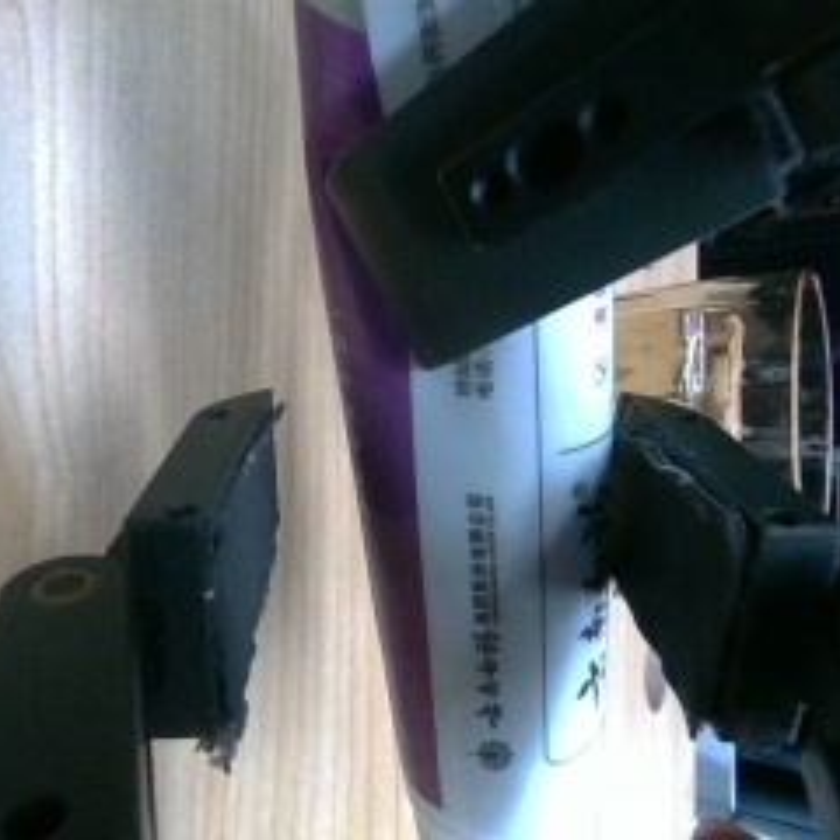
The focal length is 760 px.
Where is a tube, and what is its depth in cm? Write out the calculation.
Location: (477, 435)
Edges: (346, 433), (609, 392)
Apparent size = sqrt((609 - 346)**2 + (433 - 392)**2) = 266 px
Real size ~ 3.1 cm
Distance from the camera = focal length * real size / apparent size = 760 * 3.1 / 266 = 8.9 cm
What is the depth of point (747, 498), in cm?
7.2
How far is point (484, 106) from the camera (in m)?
0.063
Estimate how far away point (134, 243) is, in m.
0.148
